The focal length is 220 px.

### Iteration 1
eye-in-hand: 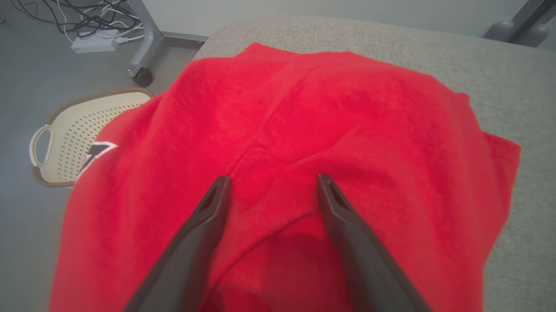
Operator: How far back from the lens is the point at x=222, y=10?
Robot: 54.5 centimetres
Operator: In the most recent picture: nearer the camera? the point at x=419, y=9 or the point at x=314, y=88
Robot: the point at x=314, y=88
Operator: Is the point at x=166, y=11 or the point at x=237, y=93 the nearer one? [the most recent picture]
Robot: the point at x=237, y=93

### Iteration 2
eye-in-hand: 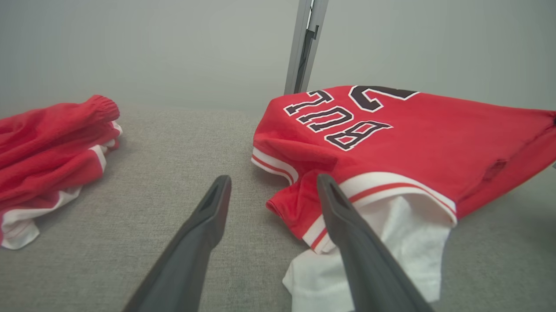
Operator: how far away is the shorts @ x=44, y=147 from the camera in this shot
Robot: 15.9 centimetres
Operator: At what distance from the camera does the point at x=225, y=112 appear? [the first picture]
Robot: 14.0 centimetres
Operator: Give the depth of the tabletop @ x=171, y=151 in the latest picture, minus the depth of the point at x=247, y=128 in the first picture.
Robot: 11.6 centimetres

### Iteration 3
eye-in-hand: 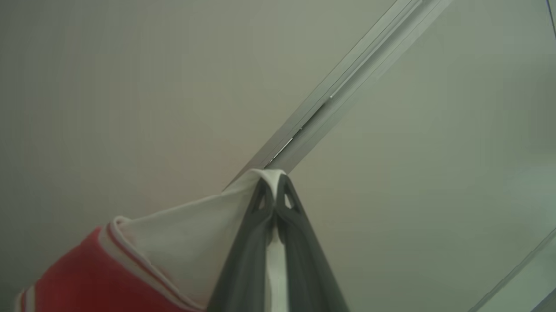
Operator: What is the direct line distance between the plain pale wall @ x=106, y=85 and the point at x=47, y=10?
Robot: 9.0 centimetres
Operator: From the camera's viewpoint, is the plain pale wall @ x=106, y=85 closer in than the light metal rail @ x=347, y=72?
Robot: yes
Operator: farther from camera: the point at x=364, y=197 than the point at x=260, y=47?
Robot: yes

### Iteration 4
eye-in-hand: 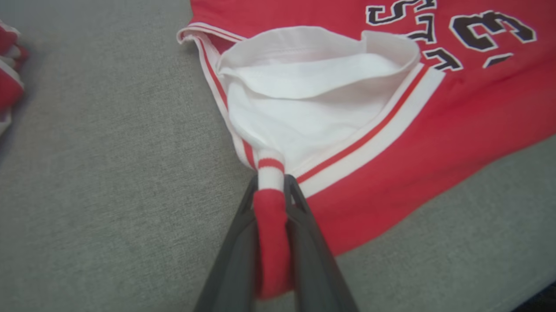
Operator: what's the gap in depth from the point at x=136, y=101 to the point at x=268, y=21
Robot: 3.2 centimetres
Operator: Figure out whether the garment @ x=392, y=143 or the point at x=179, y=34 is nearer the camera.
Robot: the garment @ x=392, y=143
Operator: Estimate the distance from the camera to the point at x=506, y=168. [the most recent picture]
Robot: 13.8 centimetres
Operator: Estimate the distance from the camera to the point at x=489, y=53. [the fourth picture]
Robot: 16.1 centimetres
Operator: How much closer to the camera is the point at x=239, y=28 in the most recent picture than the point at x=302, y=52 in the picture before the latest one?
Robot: 14.1 centimetres
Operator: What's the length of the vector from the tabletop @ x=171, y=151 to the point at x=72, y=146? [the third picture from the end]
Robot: 8.9 centimetres
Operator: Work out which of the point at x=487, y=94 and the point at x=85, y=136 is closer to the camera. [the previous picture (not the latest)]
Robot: the point at x=85, y=136
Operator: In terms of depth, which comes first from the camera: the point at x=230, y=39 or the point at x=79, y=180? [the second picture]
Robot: the point at x=79, y=180
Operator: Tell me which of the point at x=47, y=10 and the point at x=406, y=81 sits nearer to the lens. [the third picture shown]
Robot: the point at x=47, y=10
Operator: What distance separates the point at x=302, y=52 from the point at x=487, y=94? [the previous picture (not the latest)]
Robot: 39.4 centimetres
